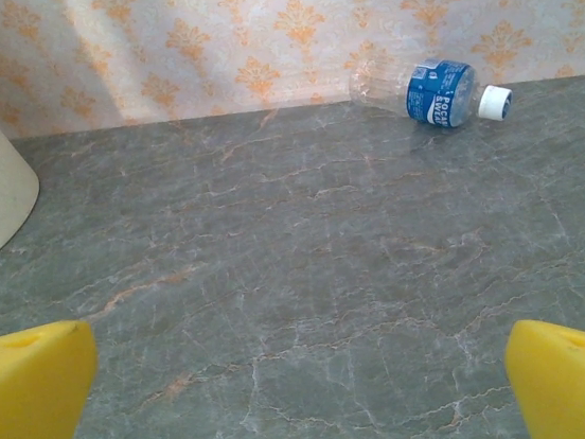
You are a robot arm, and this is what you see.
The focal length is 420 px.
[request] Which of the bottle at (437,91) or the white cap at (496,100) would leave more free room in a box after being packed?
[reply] the white cap
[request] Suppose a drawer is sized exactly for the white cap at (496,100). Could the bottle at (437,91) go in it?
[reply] no
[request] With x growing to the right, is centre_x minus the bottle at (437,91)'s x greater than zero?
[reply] no
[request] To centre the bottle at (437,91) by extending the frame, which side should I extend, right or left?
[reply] right
